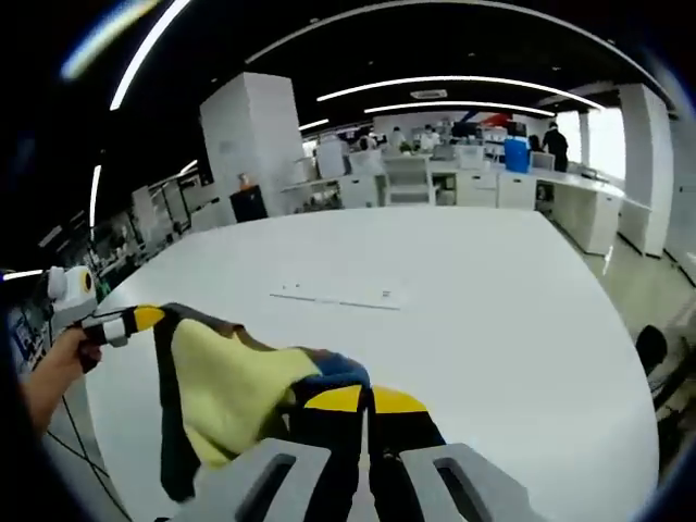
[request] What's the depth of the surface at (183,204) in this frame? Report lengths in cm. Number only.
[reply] 418.1
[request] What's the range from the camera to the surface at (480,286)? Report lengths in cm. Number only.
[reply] 39.3
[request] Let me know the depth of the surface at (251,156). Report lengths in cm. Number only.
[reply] 226.6
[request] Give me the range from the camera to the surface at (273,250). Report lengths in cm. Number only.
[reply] 72.1
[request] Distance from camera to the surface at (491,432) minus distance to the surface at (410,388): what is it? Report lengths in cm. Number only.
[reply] -7.5
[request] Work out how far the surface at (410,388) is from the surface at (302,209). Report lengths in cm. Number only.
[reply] 284.1
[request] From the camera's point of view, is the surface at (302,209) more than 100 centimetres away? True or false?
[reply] true
